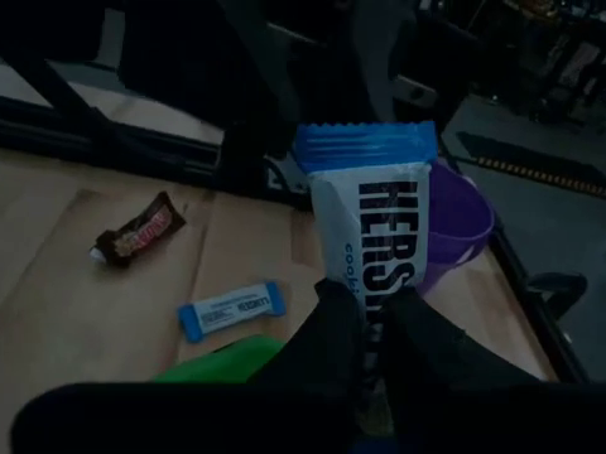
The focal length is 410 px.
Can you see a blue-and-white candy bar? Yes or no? Yes
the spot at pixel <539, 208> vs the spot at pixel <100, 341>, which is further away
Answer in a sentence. In this photo, of the spot at pixel <539, 208> and the spot at pixel <100, 341>, the more distant one is the spot at pixel <539, 208>.
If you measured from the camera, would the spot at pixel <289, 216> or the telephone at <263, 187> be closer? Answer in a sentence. I'd need a view that shows the telephone, and this one doesn't.
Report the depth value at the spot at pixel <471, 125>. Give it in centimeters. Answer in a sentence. The image puts the spot at pixel <471, 125> at a depth of 354.6 cm.
